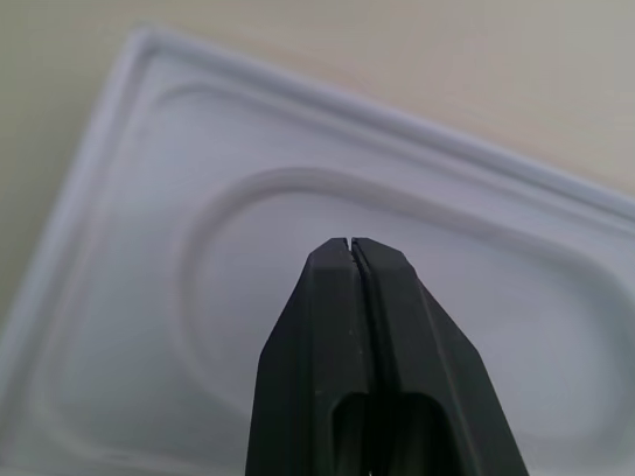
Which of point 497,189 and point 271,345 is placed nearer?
point 271,345

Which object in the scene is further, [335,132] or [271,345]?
[335,132]

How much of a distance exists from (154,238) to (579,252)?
119mm

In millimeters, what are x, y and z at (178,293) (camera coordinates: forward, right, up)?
(99, -30, -12)

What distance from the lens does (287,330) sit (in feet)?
0.225

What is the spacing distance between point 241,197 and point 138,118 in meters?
0.031

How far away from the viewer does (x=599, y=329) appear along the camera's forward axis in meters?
0.134

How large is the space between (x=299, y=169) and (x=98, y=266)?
5.1cm

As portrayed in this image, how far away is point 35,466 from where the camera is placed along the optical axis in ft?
0.273

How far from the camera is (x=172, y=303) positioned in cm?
9.8

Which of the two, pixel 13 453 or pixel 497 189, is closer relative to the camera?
pixel 13 453

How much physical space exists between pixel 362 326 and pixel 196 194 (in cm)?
5.6

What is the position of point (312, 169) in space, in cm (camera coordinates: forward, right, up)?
(11.6, -0.1, 1.7)

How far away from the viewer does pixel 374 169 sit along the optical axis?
0.401 feet

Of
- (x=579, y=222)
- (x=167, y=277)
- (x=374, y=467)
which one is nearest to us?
(x=374, y=467)

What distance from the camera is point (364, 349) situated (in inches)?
2.53

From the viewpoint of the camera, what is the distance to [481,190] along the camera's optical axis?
0.131 meters

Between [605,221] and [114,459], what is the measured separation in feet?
0.473

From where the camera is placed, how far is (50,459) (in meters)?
0.084

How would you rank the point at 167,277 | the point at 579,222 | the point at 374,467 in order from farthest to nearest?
1. the point at 579,222
2. the point at 167,277
3. the point at 374,467

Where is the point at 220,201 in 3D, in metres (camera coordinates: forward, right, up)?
(0.107, -0.023, 0.009)

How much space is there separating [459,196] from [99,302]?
9.5 centimetres

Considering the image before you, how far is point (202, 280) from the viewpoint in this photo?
0.334 ft
